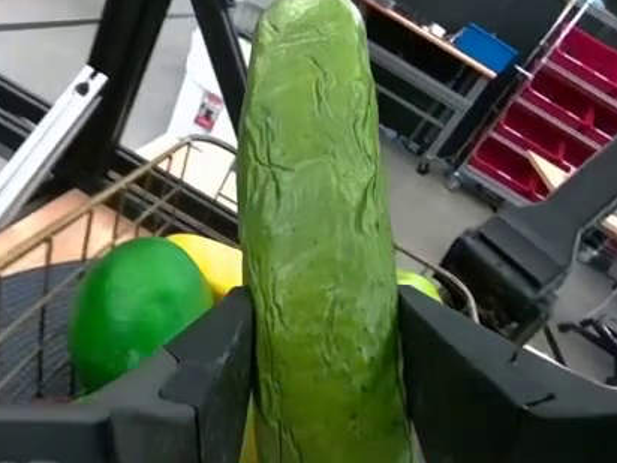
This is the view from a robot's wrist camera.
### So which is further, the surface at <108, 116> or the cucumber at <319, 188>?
The surface at <108, 116>

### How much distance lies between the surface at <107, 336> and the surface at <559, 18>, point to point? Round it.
Approximately 4.2 meters

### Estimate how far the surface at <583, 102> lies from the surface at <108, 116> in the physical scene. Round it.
Approximately 4.0 meters

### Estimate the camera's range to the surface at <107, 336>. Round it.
Approximately 0.2 meters

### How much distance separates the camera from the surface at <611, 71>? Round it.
Approximately 3.5 meters

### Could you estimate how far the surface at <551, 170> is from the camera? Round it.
Approximately 2.4 meters

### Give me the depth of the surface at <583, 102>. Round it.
Approximately 3.6 meters

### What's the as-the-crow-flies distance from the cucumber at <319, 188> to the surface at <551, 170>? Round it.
Approximately 2.6 meters

